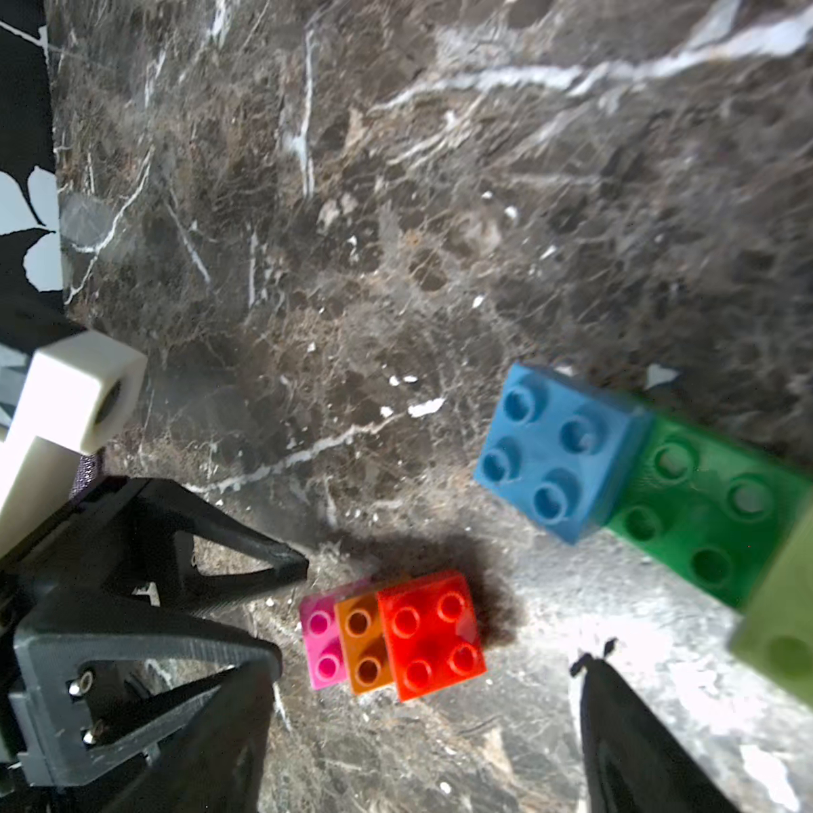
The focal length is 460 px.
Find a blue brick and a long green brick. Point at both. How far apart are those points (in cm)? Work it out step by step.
Blue brick: pixel (569, 433), depth ≈ 10.6 cm
Long green brick: pixel (709, 501), depth ≈ 10.6 cm
Difference in the image plane ≈ 3.5 cm
Depth difference = 10.6 - 10.6 = 0.0 cm
Straight-line distance = √(difference in the image plane² + depth difference²) = √(3.5² + 0.0²) = 3.5 cm
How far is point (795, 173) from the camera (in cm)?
10.7
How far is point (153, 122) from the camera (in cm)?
34.3
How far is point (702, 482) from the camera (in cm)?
10.6
